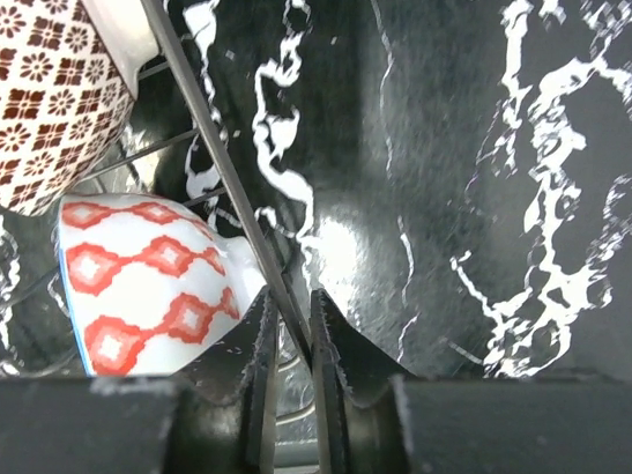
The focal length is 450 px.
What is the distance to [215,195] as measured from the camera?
0.773ft

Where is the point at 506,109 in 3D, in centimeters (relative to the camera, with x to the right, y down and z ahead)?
(9.3, -6.2, 22.3)

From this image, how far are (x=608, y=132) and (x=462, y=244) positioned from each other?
8.9 centimetres

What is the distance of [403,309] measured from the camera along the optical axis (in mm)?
262

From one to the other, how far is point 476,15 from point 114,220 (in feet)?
0.592

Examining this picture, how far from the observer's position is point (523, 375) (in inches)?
11.01

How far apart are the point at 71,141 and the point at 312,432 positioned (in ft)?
0.755

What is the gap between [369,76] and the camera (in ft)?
0.712

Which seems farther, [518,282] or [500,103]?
[518,282]

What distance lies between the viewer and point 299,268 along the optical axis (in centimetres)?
25.2

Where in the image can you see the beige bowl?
(8, 72)

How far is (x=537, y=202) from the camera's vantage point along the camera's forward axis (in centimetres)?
24.1

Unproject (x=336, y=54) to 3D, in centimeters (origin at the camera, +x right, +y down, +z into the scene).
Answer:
(1.0, -8.6, 21.3)

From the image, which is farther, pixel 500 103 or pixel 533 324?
pixel 533 324

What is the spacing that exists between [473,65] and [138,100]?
0.162 meters

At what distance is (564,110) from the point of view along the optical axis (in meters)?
0.224

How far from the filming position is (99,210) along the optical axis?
154 mm

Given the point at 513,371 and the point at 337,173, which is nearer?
the point at 337,173
